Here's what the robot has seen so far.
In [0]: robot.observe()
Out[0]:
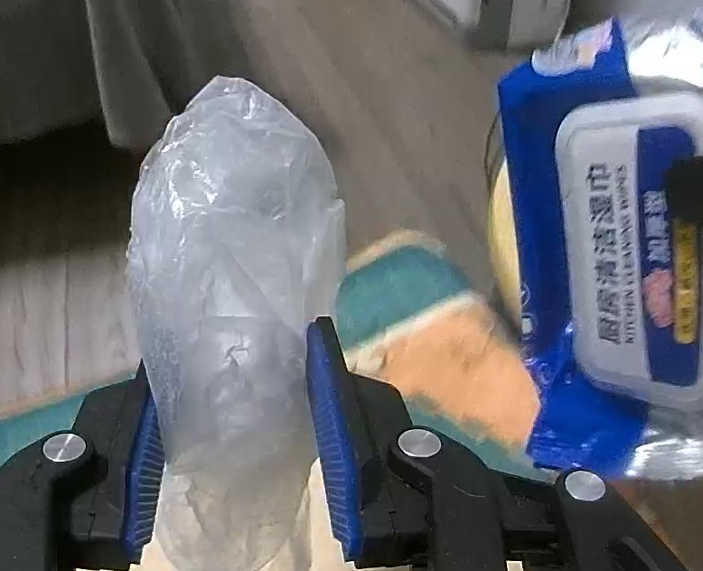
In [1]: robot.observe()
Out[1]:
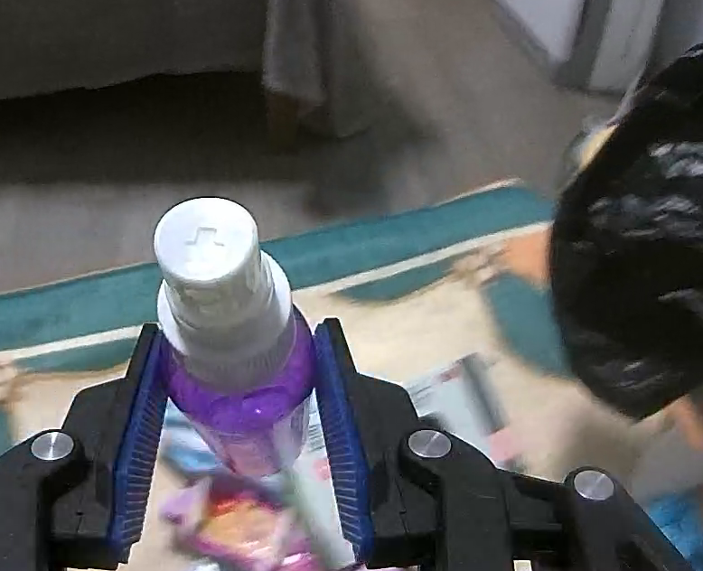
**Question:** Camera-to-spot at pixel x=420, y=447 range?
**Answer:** 8.0 cm.

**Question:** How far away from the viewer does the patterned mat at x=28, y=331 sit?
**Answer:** 30.1 cm.

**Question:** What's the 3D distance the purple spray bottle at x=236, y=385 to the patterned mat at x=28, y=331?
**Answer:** 26.9 cm.

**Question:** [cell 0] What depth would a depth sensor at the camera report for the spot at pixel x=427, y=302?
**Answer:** 31.3 cm.

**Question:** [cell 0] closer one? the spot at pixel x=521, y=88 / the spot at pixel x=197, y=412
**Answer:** The spot at pixel x=197, y=412.

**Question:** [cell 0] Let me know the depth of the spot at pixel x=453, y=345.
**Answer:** 29.7 cm.

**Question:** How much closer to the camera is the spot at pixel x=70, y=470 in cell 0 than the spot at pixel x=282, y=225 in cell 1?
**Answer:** 64.8 cm.

